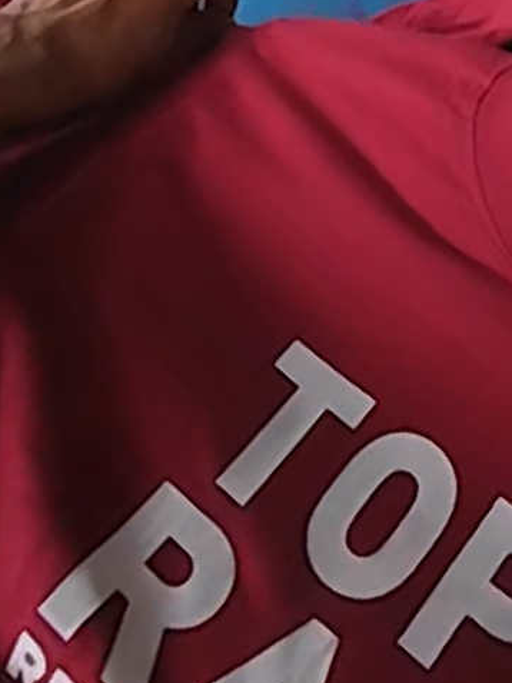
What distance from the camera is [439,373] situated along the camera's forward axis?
40.8 centimetres

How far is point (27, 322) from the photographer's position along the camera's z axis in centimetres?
43.0

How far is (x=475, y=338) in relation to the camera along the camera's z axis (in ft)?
1.327

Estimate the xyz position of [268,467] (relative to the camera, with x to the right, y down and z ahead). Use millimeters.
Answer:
(6, 49, 408)

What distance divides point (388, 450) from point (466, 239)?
9.2 centimetres

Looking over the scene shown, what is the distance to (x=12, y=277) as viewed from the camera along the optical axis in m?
0.435

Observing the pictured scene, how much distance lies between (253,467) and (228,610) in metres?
0.054

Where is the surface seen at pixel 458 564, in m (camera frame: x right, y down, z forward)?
(0.077, 0.084, 0.386)

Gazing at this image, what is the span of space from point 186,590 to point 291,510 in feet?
0.158

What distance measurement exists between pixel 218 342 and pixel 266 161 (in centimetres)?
8.4

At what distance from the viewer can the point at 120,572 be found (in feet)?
1.283

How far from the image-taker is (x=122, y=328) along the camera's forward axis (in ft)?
1.418

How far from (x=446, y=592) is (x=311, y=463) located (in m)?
0.072

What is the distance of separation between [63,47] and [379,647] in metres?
0.289

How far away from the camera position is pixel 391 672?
14.69 inches

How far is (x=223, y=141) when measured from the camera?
448mm

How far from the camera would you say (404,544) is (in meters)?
0.391

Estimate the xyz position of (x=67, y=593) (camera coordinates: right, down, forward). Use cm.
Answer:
(-6.6, 8.9, 38.3)
